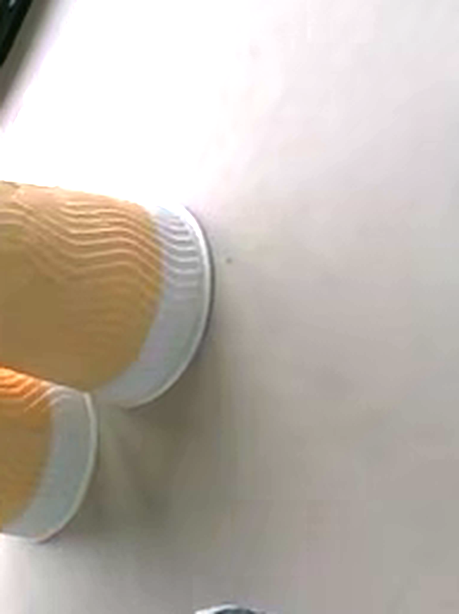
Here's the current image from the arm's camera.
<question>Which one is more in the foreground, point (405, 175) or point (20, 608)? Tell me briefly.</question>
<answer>Point (405, 175), I think.</answer>
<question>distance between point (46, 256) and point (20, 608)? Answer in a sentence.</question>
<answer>It's about 14.3 cm.</answer>
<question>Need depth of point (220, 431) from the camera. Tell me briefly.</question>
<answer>About 27.3 cm.</answer>
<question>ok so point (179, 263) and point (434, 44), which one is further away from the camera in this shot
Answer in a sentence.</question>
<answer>Point (179, 263) is further.</answer>
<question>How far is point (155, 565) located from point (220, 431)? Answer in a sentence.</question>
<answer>That's roughly 4.7 cm.</answer>
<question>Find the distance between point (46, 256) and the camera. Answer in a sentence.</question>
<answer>I'd estimate 26.0 cm.</answer>
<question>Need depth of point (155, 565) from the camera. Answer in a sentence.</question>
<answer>Its depth is about 28.1 cm.</answer>
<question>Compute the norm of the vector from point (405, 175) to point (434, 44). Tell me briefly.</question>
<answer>About 3.4 cm, straight-line.</answer>
